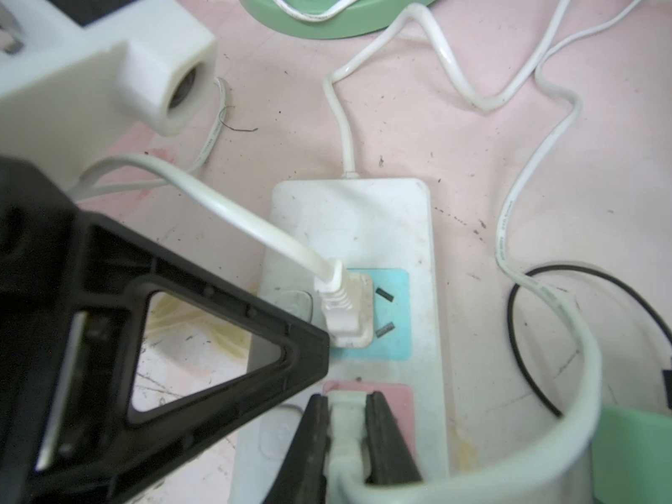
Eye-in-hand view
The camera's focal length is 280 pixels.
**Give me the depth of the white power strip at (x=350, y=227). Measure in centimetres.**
The depth is 13.5 cm.

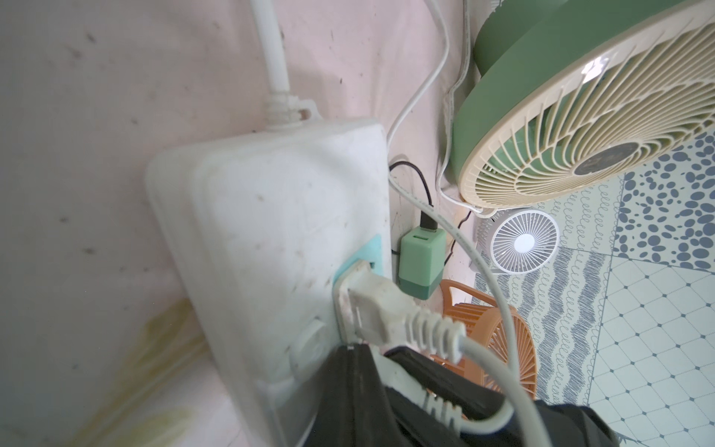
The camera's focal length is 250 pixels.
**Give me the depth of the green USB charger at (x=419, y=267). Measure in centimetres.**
The depth is 19.1 cm.

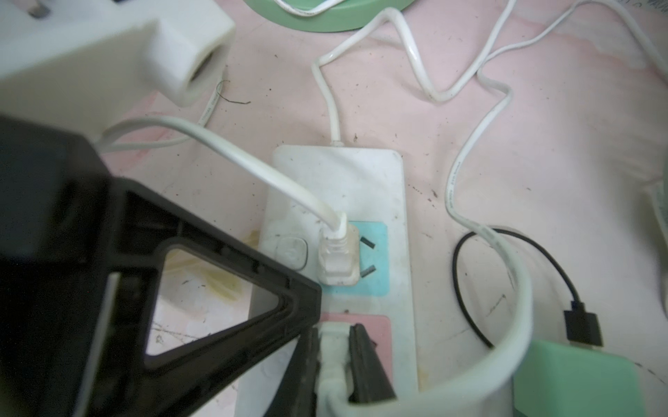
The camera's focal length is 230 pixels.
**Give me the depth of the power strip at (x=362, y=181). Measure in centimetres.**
The depth is 14.7 cm.

